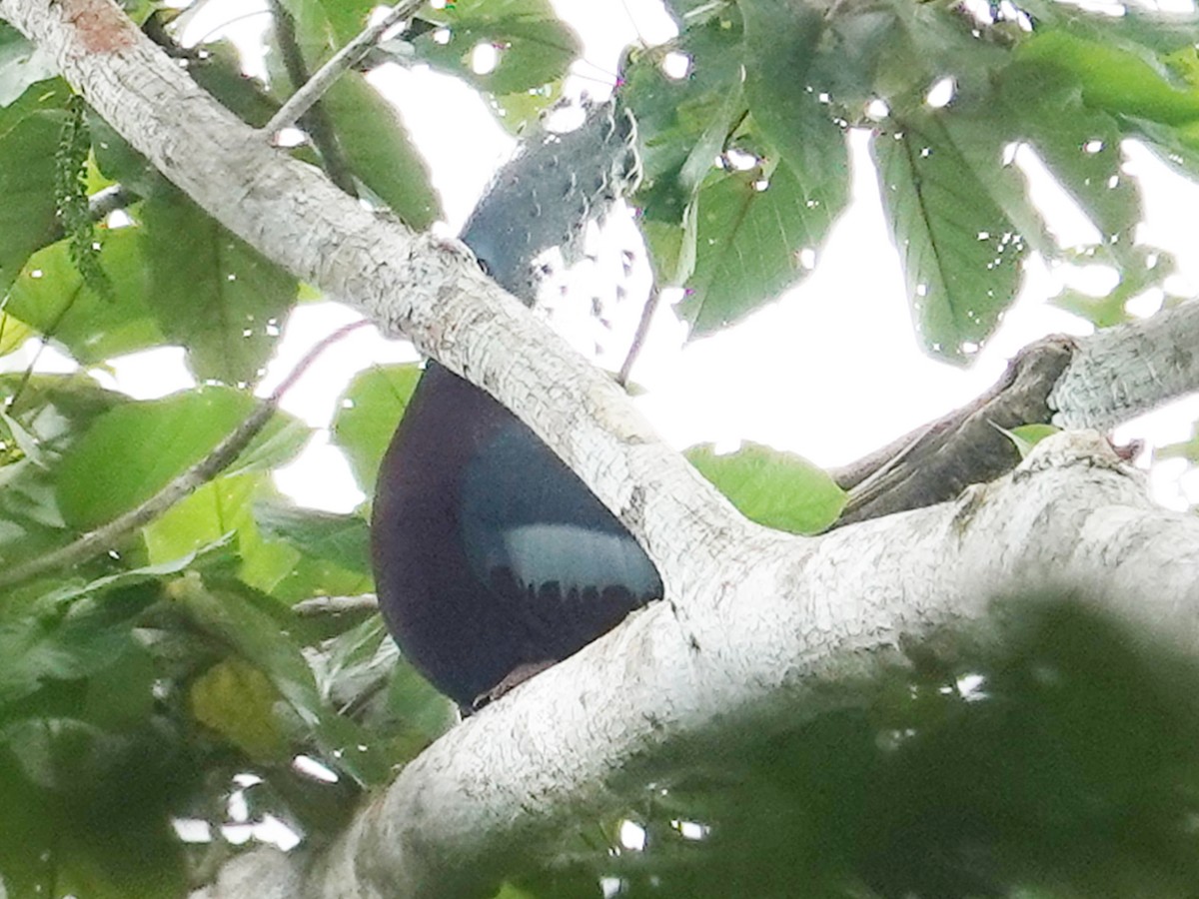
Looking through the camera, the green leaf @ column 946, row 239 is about 1.90 m away.
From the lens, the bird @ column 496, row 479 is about 1.76 m away.
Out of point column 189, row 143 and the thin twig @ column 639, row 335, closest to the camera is point column 189, row 143.
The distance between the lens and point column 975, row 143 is 1.83 m.
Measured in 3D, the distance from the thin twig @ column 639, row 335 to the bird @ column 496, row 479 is 0.21 m.
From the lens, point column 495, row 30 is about 1.82 m away.
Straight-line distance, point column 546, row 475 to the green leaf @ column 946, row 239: 0.41 m.
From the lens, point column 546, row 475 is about 1.74 m away.
